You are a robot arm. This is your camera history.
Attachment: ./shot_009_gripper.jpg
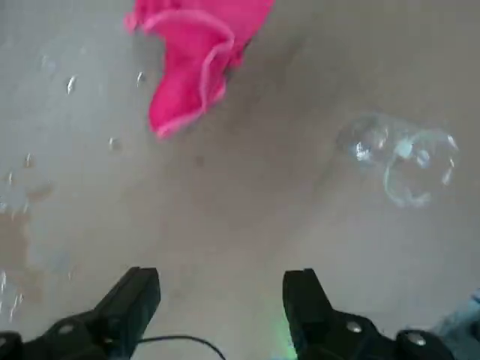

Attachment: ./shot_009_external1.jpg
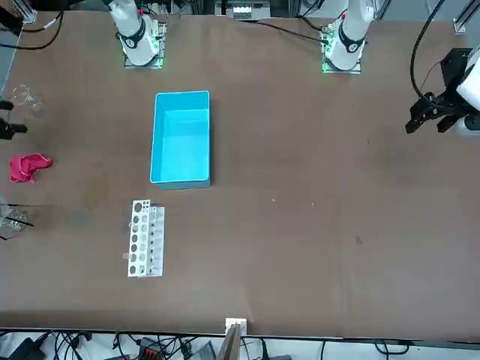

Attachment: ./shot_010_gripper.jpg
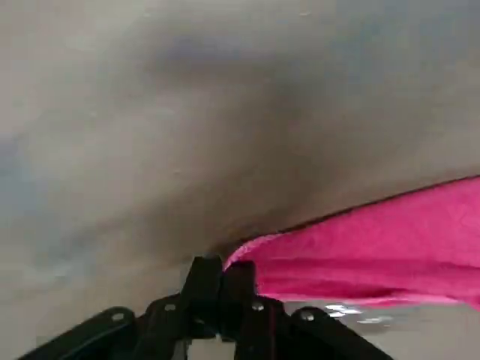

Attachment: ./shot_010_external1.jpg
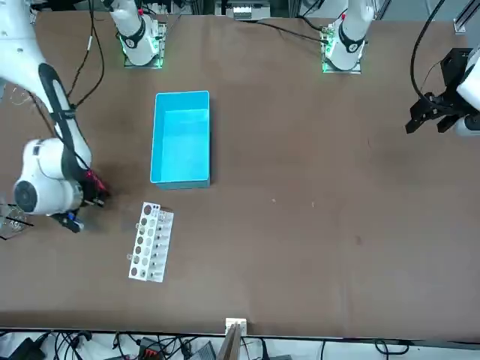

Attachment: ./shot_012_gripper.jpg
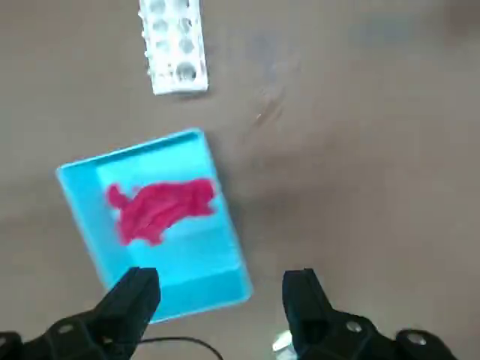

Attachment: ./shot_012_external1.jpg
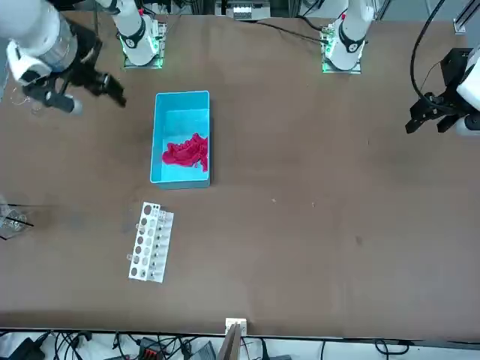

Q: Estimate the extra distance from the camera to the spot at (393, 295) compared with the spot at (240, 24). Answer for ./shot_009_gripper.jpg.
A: The spot at (393, 295) is 28.4 centimetres farther back.
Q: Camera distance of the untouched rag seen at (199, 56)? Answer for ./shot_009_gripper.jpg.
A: It's roughly 24.5 centimetres from the lens.
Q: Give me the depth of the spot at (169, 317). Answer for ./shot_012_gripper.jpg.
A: About 54.1 centimetres from the camera.
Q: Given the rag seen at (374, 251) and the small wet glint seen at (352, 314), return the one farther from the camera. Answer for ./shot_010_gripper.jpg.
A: I think the small wet glint.
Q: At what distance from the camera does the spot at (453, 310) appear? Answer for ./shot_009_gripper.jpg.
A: 59.5 centimetres.
